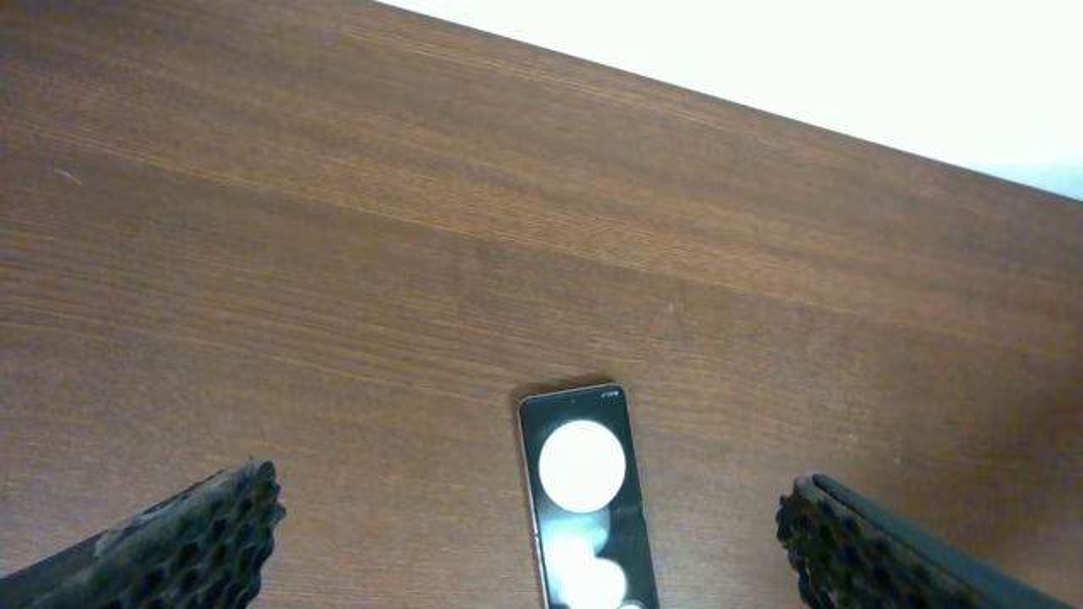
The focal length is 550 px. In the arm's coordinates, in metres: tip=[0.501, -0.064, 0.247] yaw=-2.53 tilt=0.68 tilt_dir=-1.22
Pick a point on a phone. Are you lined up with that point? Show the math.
Phone: at (596, 565)
Spot straight below the gripper: (453, 437)
Error right in the picture ≈ 0.091 m
Error up in the picture ≈ -0.079 m
Picture right, in the arm's axes = (cos(yaw), sin(yaw)) = (cos(-2.53), sin(-2.53)) = (-0.819, -0.574)
Picture up, in the arm's axes = (-sin(yaw), cos(yaw)) = (0.574, -0.819)
Move = error right × picture right + error up × picture up = 0.091 × (-0.819, -0.574) + (-0.079) × (0.574, -0.819) = (-0.120, 0.012) m
Goal = tip + move = (0.501, -0.064) + (-0.120, 0.012) = (0.381, -0.052) m
Length of the move = √((-0.120)² + 0.012²) = 0.121 m
Lined up (within 0.02 m)? 0.121 ≥ 0.02, so no
